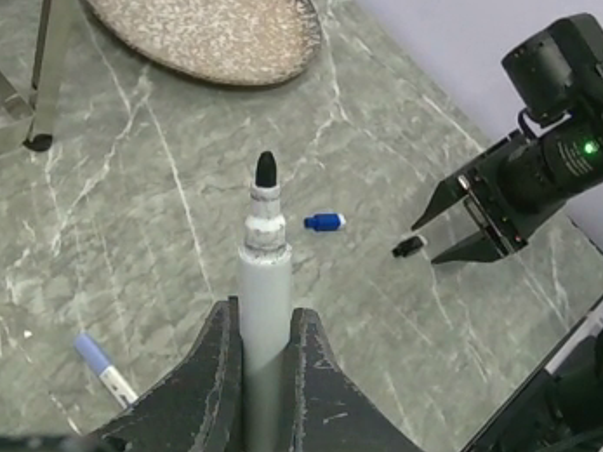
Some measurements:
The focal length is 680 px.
Hey, which is nearer the camera, the spot at pixel (285, 362) or the spot at pixel (4, 155)? the spot at pixel (285, 362)
I need the actual distance from the spot at pixel (212, 261) to the spot at pixel (214, 268), not the on-screen one. 0.6 cm
ok so the spot at pixel (212, 261) and the spot at pixel (410, 207), which one is further away from the camera in this shot the spot at pixel (410, 207)
What is the depth value of the spot at pixel (65, 251)? 50.1 cm
need distance the spot at pixel (570, 251) to the spot at pixel (65, 251) 54.3 cm
What is the distance between the camera and the spot at pixel (570, 251)? 76.1 cm
What's the depth of the spot at pixel (214, 268) in this frame? 54.8 cm
